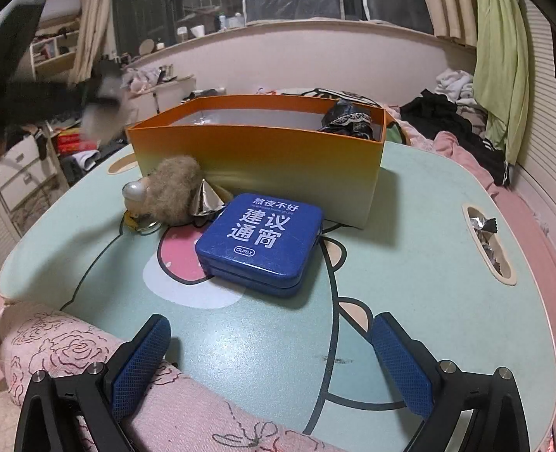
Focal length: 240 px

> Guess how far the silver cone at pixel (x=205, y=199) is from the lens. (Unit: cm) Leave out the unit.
17.9
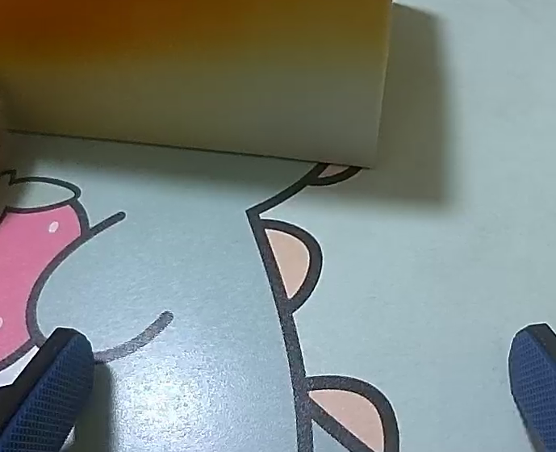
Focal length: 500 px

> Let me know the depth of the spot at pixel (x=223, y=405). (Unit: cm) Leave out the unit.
11.7
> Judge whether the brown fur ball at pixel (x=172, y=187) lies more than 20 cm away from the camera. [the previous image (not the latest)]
no
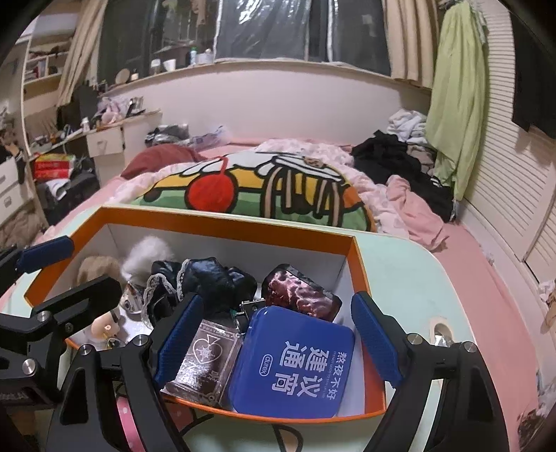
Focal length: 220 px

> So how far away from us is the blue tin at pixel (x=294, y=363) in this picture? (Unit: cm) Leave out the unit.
10.1
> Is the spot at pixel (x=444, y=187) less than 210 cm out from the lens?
yes
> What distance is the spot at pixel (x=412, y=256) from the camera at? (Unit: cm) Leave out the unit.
27.8
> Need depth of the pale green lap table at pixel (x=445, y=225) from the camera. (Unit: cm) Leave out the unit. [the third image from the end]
19.2
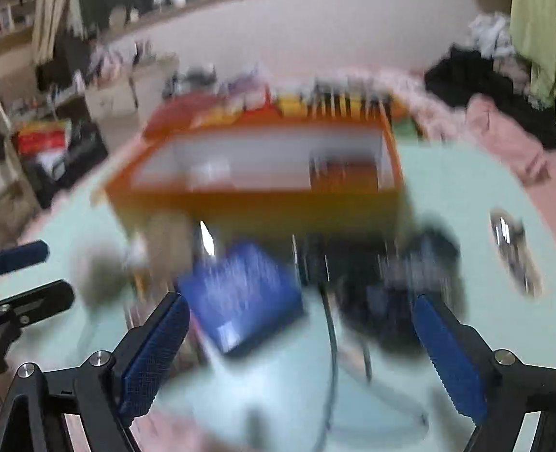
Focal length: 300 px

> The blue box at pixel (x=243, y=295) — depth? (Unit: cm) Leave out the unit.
18.8
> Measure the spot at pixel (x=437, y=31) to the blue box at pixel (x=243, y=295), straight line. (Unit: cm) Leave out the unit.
166.3
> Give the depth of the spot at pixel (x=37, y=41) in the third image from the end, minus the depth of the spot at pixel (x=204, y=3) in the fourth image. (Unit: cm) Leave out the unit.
-109.7
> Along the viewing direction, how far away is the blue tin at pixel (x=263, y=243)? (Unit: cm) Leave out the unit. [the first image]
14.0
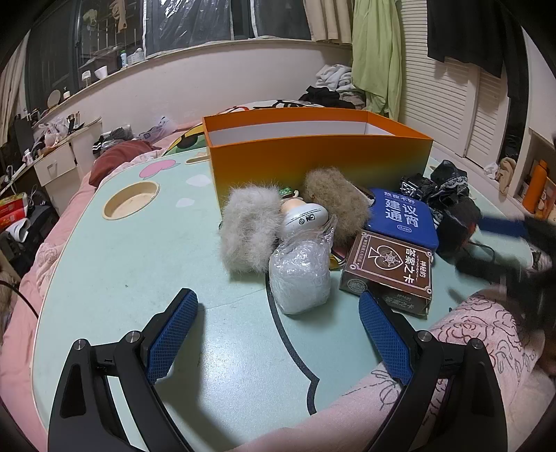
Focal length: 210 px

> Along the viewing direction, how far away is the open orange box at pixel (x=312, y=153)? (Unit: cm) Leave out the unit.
16.0
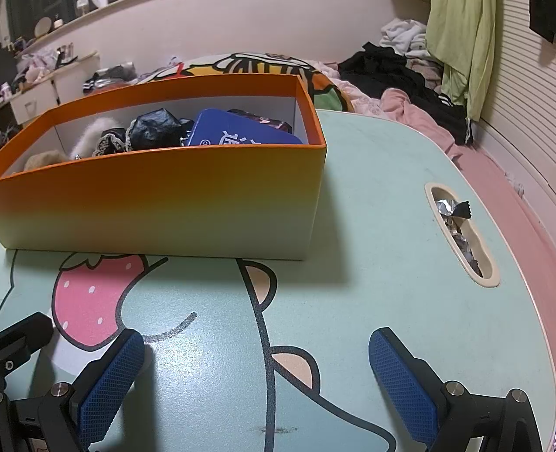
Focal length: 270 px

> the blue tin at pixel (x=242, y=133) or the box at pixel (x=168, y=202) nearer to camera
box
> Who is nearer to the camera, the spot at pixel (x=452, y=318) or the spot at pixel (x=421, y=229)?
spot at pixel (x=452, y=318)
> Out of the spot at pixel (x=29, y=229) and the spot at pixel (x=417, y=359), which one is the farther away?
spot at pixel (x=29, y=229)
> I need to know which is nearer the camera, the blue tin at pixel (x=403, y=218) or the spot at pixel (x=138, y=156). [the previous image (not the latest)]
blue tin at pixel (x=403, y=218)
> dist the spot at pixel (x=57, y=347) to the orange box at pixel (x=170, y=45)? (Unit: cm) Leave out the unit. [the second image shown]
9.2
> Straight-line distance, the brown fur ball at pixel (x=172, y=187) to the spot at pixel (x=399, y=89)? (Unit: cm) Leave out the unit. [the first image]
167.0
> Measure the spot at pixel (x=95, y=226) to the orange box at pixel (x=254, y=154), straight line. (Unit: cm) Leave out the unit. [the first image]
19.3
